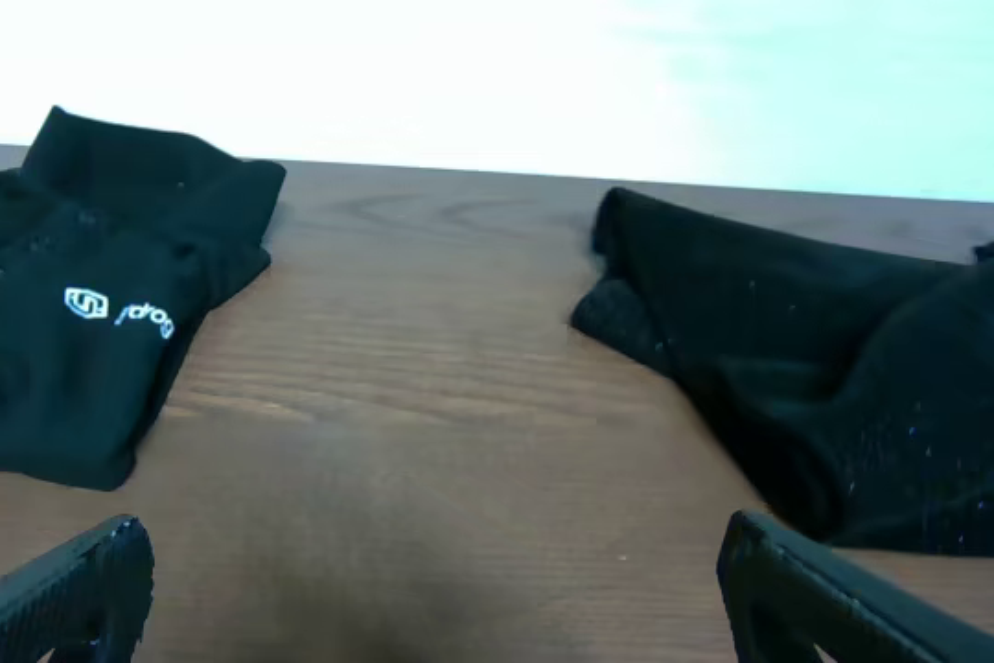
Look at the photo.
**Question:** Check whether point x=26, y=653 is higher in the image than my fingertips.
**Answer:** No

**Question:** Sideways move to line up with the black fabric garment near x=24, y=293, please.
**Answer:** Left: 21.9cm

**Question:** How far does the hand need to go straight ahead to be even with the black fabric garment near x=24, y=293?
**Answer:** Approximately 22.9cm

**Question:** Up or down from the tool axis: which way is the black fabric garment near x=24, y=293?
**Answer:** Down

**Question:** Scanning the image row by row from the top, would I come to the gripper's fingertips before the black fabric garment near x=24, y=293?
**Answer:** No

